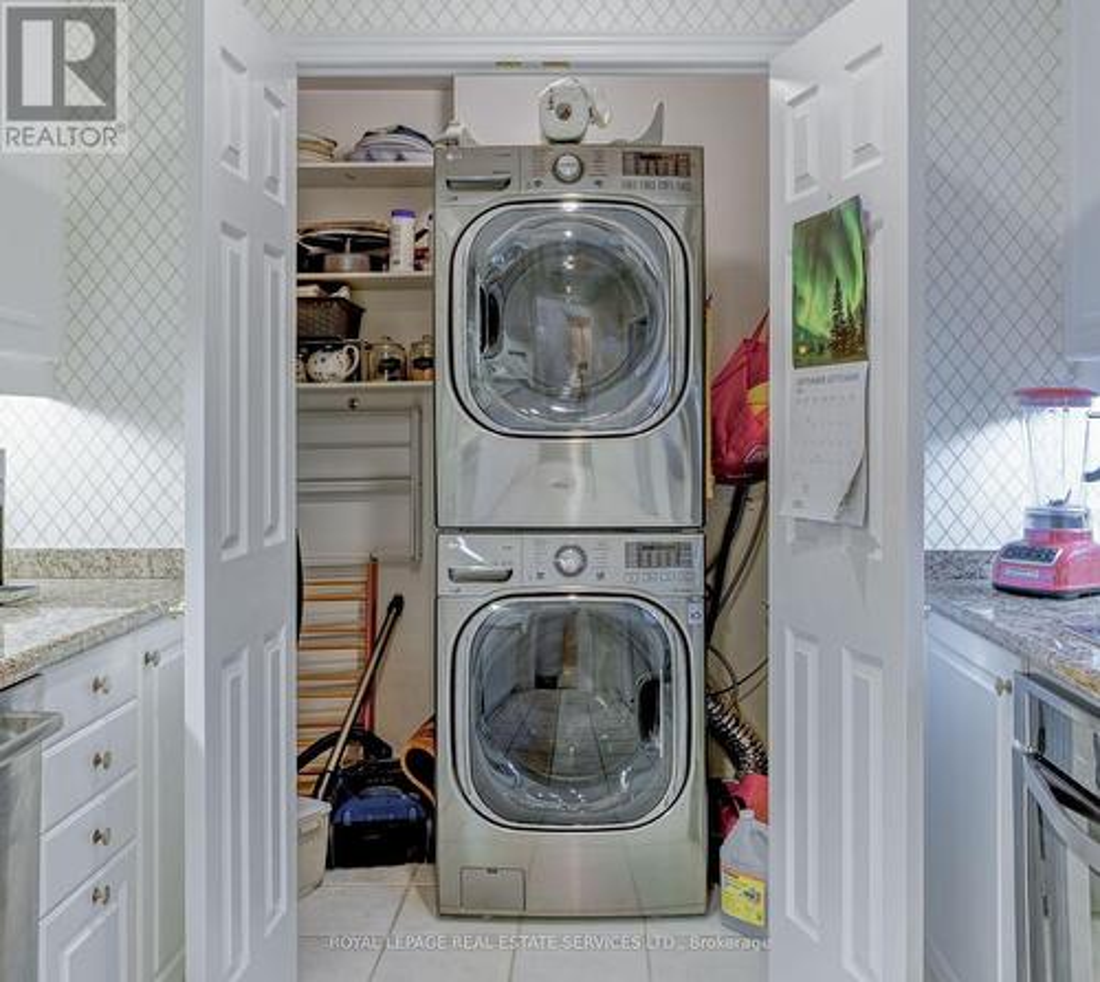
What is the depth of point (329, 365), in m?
3.158
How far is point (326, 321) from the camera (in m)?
3.143
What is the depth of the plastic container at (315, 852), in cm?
275.0
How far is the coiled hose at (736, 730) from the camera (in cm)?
296.7
